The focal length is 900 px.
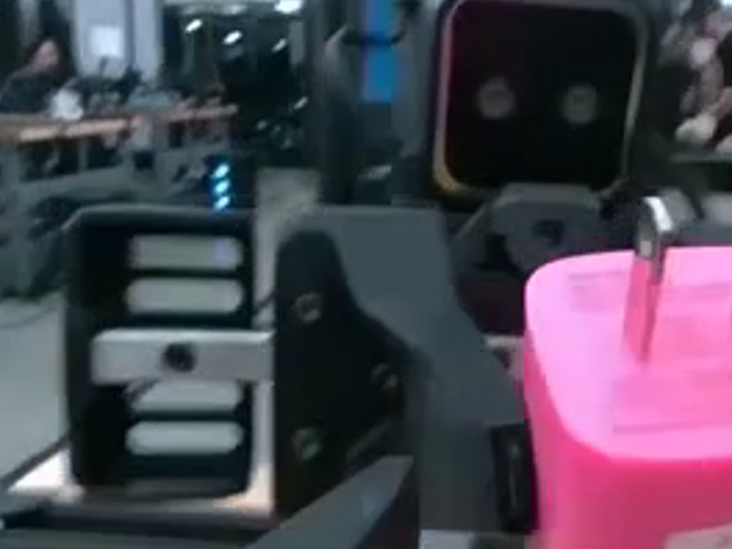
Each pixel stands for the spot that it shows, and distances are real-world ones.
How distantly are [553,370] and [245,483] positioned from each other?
124 millimetres

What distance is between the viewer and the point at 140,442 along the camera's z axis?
19.8 centimetres

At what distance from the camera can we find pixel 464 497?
113 mm

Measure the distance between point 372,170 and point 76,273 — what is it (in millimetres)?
858

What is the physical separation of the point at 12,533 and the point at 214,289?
472mm

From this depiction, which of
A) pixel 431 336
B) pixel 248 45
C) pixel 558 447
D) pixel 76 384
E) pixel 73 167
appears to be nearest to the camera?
pixel 558 447

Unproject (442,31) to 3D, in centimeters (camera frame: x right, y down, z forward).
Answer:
(1.6, -5.0, 18.8)

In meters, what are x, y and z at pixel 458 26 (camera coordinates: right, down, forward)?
(0.020, -0.051, 0.188)

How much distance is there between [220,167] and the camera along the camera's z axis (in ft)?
19.185

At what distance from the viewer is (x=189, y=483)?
7.93 inches

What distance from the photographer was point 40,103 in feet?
16.281

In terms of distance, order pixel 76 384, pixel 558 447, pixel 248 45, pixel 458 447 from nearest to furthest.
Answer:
pixel 558 447, pixel 458 447, pixel 76 384, pixel 248 45

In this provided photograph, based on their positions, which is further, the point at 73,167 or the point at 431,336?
the point at 73,167

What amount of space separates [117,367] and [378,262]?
0.060 meters

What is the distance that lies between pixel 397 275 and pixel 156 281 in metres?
0.057

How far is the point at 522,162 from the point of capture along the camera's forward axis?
0.200 m

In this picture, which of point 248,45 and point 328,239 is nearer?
point 328,239

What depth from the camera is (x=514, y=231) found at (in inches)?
7.46

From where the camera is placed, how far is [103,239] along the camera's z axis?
0.192 meters

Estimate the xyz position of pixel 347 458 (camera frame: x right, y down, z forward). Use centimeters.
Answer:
(-0.3, 3.5, 17.4)

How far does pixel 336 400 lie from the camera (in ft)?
0.565

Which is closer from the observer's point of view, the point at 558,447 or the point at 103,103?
the point at 558,447

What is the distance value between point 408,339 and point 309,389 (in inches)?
1.48
